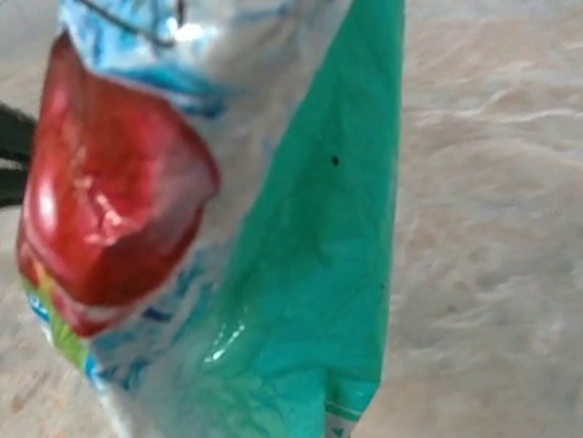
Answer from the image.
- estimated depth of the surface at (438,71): 515 millimetres.
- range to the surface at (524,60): 508 millimetres.
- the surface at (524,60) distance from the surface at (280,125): 493 millimetres.
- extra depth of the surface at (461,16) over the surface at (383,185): 476 millimetres.
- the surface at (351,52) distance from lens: 82 millimetres.
